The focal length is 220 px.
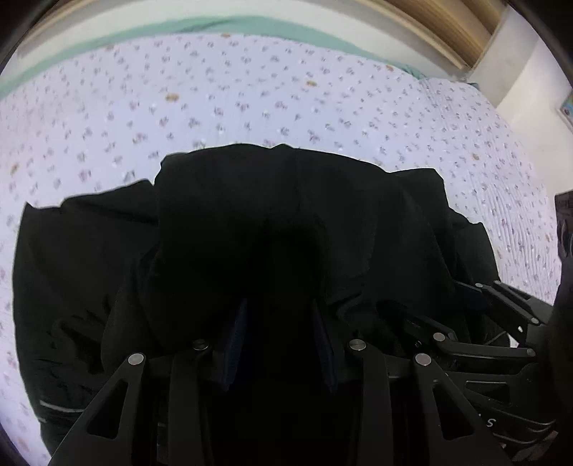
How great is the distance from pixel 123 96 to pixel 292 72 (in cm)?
22.0

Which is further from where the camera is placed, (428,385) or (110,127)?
(110,127)

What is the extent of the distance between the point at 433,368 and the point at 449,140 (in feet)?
1.421

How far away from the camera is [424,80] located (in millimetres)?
324

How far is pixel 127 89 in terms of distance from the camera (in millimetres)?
157

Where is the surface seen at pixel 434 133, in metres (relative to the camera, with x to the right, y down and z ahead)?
(0.271, -0.199, 0.288)

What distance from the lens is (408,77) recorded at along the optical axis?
0.310 m

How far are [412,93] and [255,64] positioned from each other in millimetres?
315

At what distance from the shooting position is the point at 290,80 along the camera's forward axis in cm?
23.5

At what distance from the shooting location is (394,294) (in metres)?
0.129

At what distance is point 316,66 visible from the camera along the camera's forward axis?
0.253 metres

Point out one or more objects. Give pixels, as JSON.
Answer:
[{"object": "large black garment", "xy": [271, 229]}, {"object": "wooden headboard", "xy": [447, 25]}, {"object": "white wall", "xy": [537, 89]}]

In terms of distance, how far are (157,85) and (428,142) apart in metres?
0.390

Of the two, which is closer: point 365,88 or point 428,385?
point 428,385

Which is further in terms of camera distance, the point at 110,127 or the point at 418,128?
the point at 418,128

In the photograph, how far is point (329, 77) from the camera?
254 mm

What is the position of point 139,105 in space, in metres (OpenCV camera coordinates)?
(-0.145, -0.141, 0.156)

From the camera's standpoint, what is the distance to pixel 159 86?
6.75 inches
